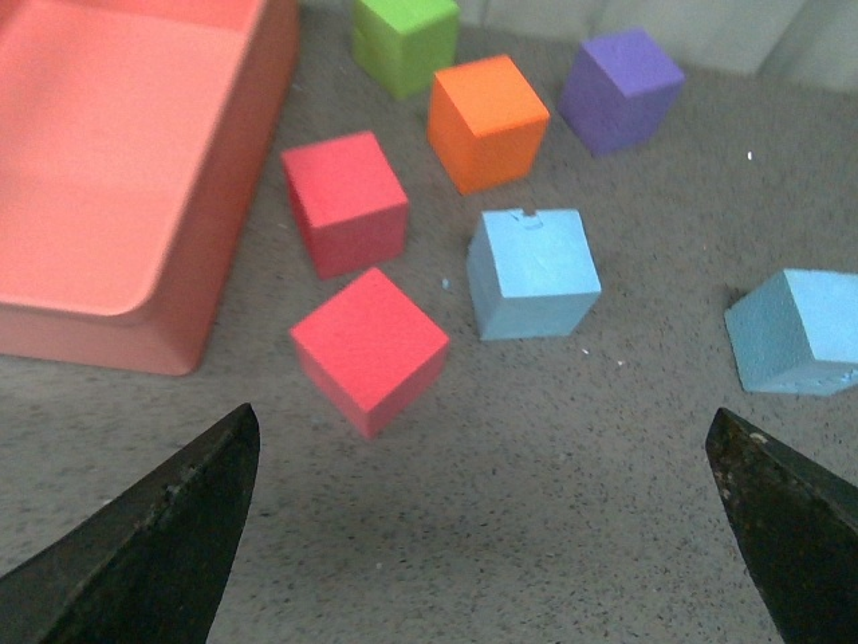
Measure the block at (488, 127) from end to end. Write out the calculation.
True size: about 8.6 cm
Endpoints: (468, 63), (506, 182)
Size in the image = sqrt((506 - 468)^2 + (182 - 63)^2) = 125 px
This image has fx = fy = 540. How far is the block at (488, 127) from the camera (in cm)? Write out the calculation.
Depth = focal length * true size / size in the image = 540 * 8.6 / 125 = 37.2 cm
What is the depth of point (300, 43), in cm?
46.3
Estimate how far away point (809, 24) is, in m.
0.480
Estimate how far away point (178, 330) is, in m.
0.273
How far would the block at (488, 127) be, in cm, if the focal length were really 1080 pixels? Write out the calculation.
Depth = focal length * true size / size in the image = 1080 * 8.6 / 125 = 74.3 cm
